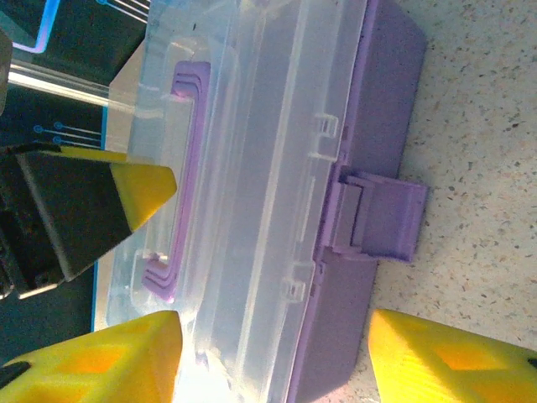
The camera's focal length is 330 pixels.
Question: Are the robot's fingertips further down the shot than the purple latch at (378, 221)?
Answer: yes

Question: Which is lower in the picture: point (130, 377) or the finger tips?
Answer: point (130, 377)

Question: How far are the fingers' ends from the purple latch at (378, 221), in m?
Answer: 0.108 m

